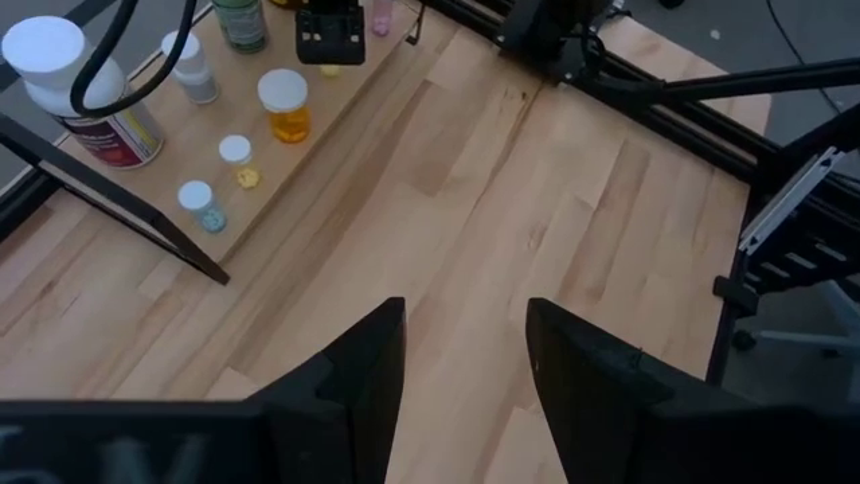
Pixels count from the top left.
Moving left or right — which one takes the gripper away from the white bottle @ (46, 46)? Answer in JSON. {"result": "right"}
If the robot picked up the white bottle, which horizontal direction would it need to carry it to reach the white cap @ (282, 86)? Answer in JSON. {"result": "right"}
